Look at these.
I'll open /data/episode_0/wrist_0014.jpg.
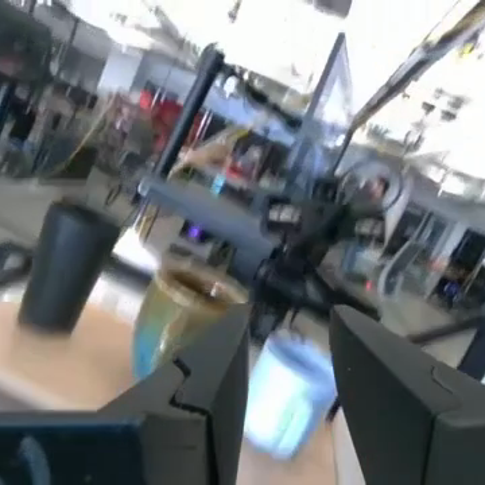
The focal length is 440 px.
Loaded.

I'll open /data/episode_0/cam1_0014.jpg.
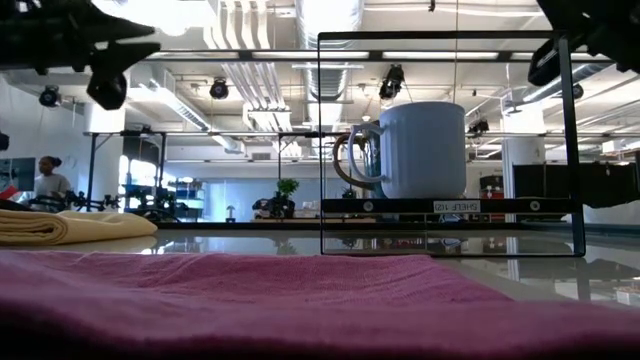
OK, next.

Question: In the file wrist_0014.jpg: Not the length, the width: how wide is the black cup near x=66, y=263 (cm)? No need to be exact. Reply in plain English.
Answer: It measures about 7 cm.

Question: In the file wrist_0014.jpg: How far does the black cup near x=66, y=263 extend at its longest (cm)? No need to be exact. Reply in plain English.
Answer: It measures roughly 14 cm.

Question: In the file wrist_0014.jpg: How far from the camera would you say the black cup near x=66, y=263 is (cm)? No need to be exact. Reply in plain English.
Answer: 46 cm, roughly.

